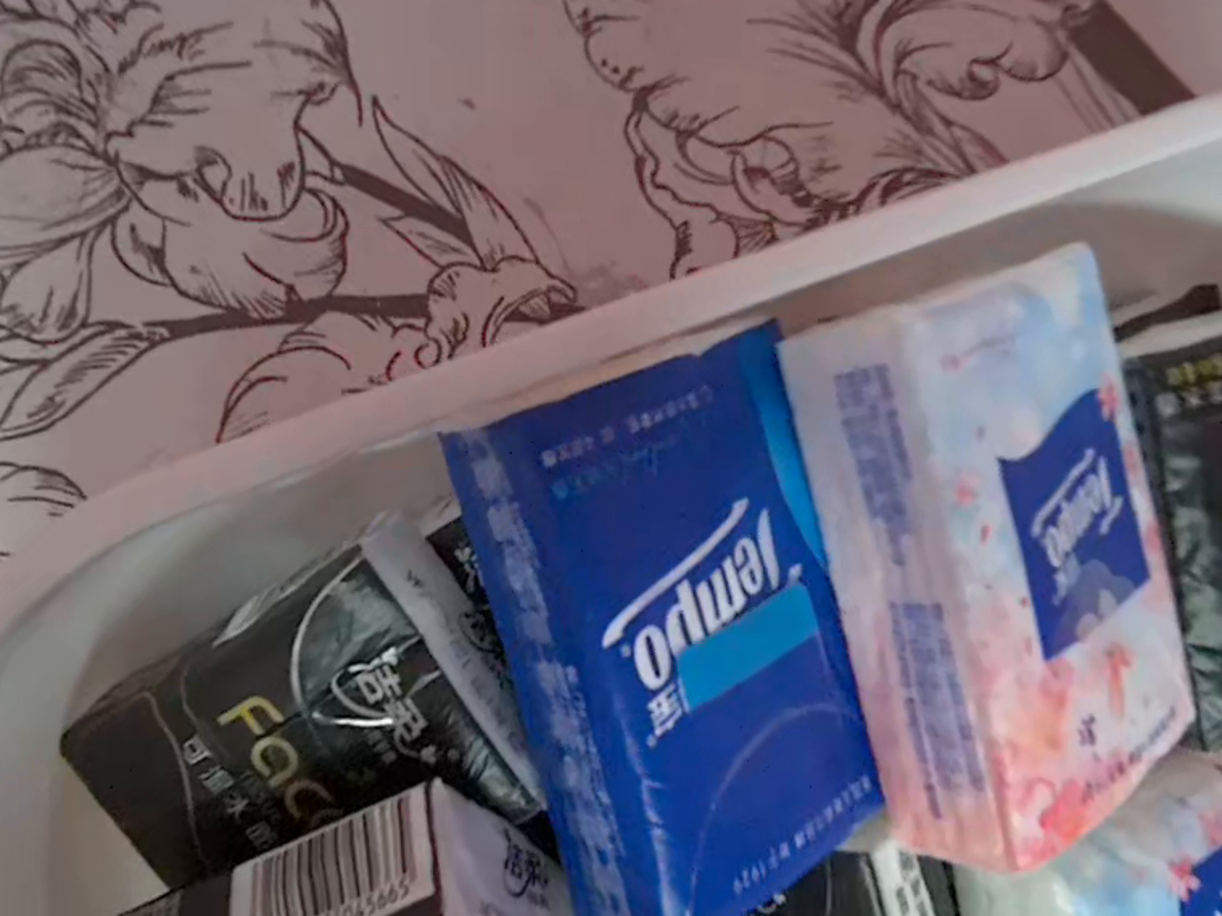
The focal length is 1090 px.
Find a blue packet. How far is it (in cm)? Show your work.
Location: (643, 520)
Edges: (607, 380), (760, 904)
Apparent size = √((760 - 607)² + (904 - 380)²) = 546 px
True size ≈ 6.9 cm
Distance from the camera = focal length × true size / apparent size = 1090 × 6.9 / 546 = 13.8 cm
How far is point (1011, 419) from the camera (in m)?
0.147
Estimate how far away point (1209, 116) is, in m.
0.147
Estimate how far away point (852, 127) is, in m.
0.205
